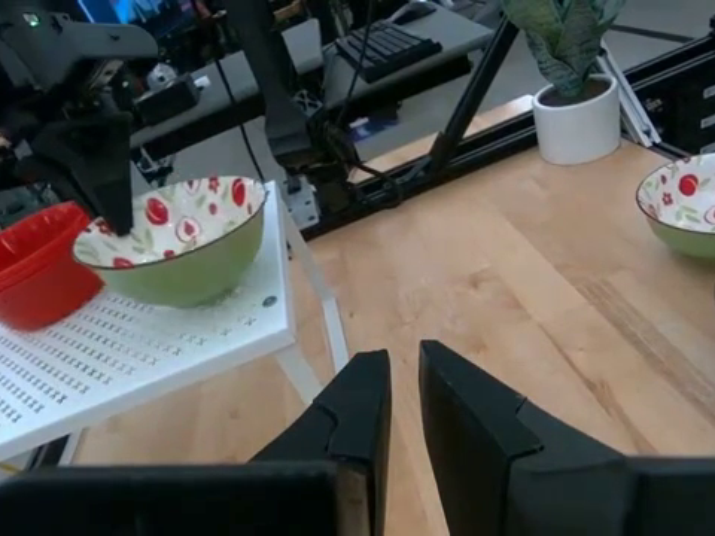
If this photo were rotated a quarter turn anticlockwise, which part would the top bowl near column 175, row 265 end up in, bottom or top?
[A] bottom
[B] top
[A]
If the top bowl near column 175, row 265 were pushed a little toward the left edge of the frame, would it get farther from the centre?
[A] no
[B] yes
[B]
